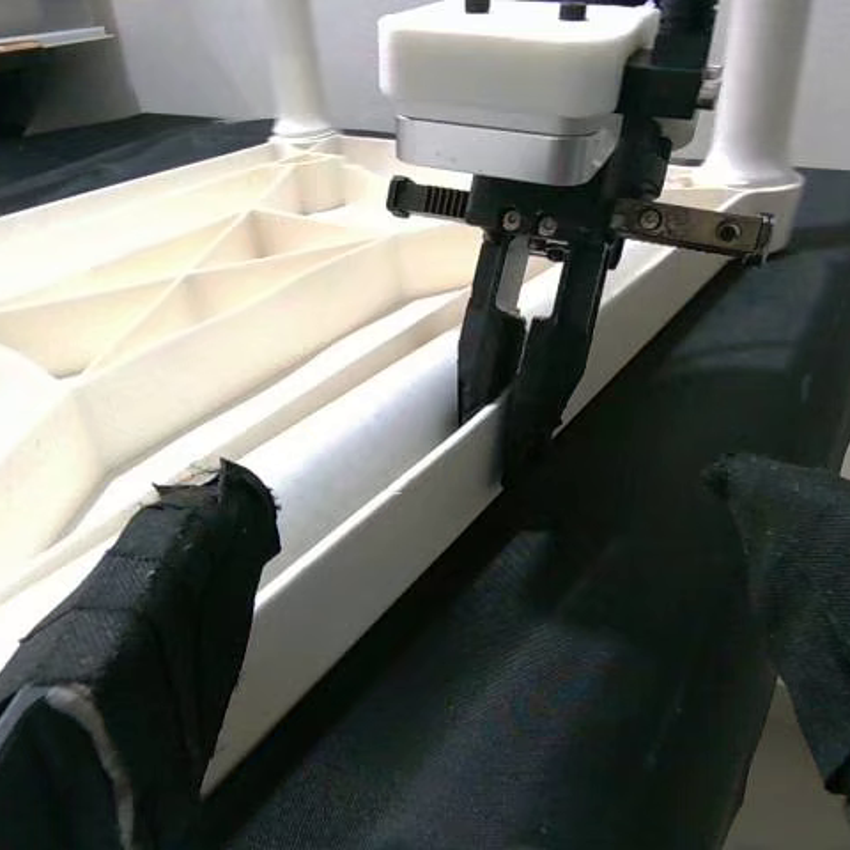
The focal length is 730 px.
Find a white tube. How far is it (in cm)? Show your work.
Pixel: (289, 27)
Edges: (271, 73), (319, 68)
Apparent size = √((319 - 271)² + (73 - 68)²) = 48 px
True size ≈ 3.5 cm
Depth = focal length × true size / apparent size = 730 × 3.5 / 48 = 53.2 cm
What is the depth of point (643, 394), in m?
0.282
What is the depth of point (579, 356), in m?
0.209
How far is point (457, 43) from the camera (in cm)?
13.9
